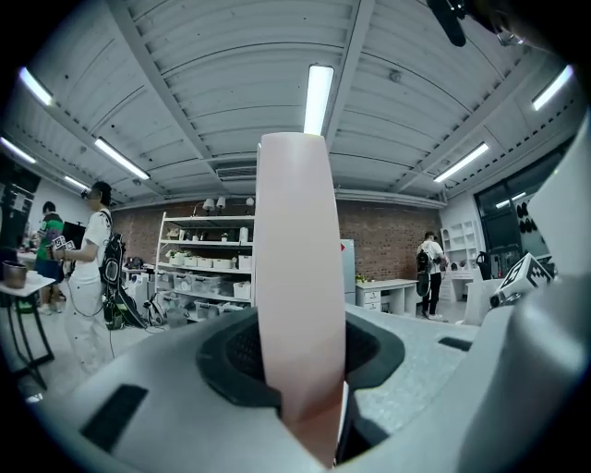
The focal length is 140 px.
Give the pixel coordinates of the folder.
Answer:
(294,269)

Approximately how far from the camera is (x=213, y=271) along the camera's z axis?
200.1 cm

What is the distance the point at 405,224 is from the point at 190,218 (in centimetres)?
484.1

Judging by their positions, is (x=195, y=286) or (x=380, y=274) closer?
(x=195, y=286)

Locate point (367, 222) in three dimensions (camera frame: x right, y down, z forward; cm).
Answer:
(164.1, -29.8, 306.7)

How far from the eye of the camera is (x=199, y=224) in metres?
2.447

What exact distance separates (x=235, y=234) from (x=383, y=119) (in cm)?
285.3

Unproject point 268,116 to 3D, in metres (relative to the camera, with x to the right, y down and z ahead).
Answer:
(-0.383, -1.572, 1.510)

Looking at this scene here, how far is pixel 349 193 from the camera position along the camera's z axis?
279.4cm

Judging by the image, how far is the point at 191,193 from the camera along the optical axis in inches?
119.64

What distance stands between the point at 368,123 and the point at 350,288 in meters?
2.509

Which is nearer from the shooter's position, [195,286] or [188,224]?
[195,286]

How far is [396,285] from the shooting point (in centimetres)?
214.2

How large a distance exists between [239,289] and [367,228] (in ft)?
9.532

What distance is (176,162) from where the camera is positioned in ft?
6.826

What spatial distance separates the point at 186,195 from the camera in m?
2.986

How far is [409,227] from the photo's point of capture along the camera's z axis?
120.72 inches

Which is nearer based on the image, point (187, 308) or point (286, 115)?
point (286, 115)
